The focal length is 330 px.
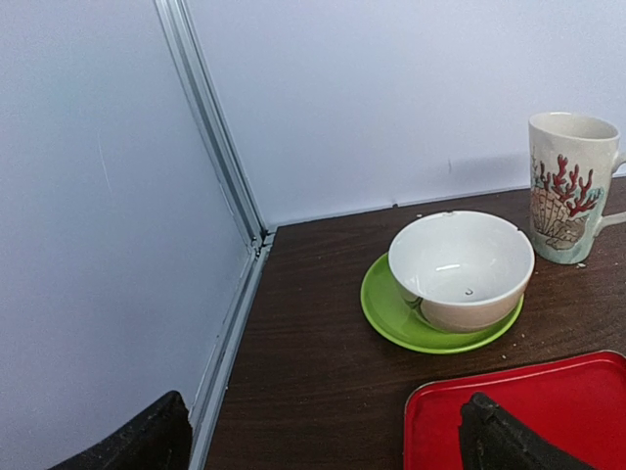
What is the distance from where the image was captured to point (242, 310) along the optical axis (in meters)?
0.358

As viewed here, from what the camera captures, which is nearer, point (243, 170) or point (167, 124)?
point (167, 124)

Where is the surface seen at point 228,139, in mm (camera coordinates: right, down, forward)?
(-135, -153, 449)

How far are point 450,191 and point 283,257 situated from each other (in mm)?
267

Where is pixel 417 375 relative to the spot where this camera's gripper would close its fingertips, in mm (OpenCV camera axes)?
(74, 49, 144)

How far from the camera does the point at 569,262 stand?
27.6 centimetres

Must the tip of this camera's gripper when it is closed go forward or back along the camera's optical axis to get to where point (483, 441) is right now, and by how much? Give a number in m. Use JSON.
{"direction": "back", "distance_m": 0.018}

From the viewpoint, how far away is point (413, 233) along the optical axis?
0.920 feet

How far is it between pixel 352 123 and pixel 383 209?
0.418 feet

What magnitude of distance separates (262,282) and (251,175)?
0.183 meters

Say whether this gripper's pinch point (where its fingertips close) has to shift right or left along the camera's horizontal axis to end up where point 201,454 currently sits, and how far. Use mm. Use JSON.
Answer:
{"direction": "left", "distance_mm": 97}

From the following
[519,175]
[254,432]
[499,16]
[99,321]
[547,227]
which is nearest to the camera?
[99,321]

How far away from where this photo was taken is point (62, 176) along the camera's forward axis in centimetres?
18.8

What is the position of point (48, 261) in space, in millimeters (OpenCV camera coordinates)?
(-183, 12, 169)

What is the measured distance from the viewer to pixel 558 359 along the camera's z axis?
0.668ft

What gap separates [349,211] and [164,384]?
1.174ft

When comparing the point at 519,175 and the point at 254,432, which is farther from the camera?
the point at 519,175

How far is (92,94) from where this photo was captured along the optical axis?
219 mm

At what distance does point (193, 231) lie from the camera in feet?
1.197

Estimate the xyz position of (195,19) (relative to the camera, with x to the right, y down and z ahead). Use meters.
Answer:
(-0.174, -0.311, 0.358)

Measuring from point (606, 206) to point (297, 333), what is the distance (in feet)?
1.442

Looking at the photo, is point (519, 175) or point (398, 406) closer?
point (398, 406)

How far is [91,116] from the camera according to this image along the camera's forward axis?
0.219 metres

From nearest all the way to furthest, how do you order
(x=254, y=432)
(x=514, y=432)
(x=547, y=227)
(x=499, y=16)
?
(x=514, y=432) → (x=254, y=432) → (x=547, y=227) → (x=499, y=16)

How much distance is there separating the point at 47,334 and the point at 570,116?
1.596ft

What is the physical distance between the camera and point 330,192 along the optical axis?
0.492 m

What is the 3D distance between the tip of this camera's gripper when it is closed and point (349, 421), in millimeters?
149
